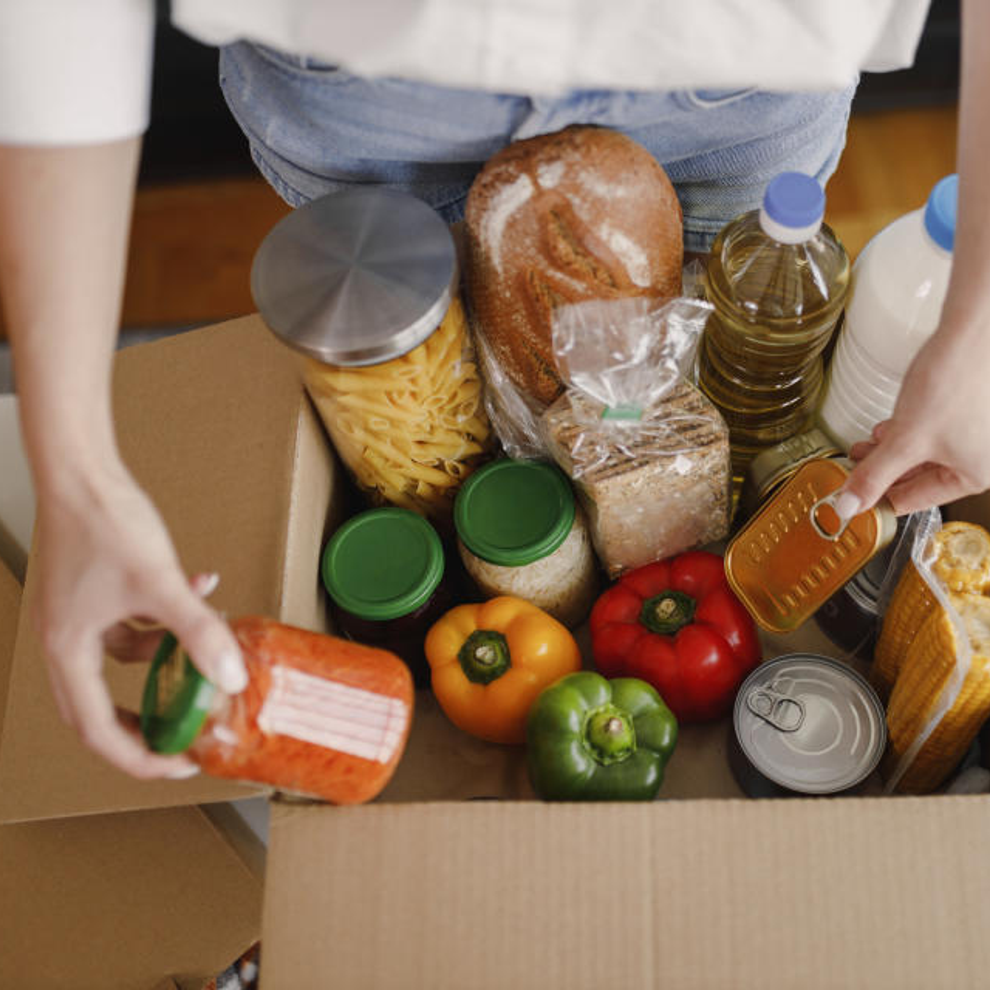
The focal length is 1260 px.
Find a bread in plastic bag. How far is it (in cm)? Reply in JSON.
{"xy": [639, 429], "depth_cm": 70.3}
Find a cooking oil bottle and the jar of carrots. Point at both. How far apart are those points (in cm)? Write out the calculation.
Cooking oil bottle: pixel (772, 314), depth ≈ 73.1 cm
Jar of carrots: pixel (286, 713), depth ≈ 55.9 cm
Offset across the image ≈ 30.7 cm
Depth offset = 73.1 − 55.9 = 17.2 cm
Total distance = √(offset across the image² + depth offset²) = √(30.7² + 17.2²) = 35.2 cm
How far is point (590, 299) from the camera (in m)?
0.683
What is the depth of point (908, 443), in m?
0.603
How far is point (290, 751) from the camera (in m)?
0.562
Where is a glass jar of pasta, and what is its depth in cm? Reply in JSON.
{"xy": [381, 341], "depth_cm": 62.9}
